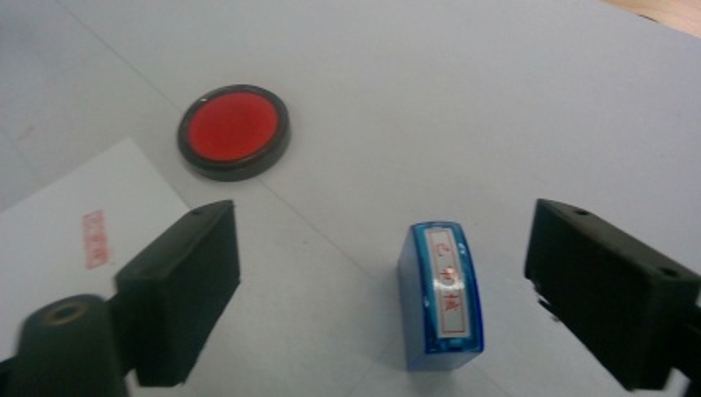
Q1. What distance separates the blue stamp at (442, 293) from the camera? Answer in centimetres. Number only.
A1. 12.0

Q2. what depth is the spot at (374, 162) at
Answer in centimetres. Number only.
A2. 21.6

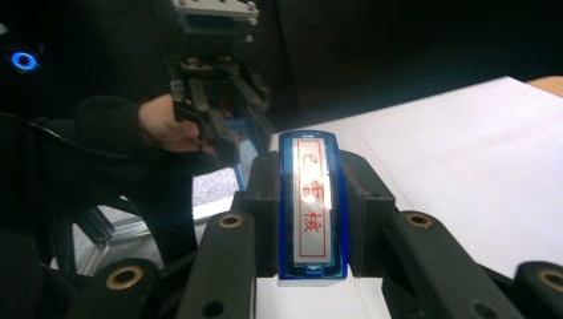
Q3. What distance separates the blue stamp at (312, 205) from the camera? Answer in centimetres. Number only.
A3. 8.2

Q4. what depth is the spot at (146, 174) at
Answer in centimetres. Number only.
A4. 36.1

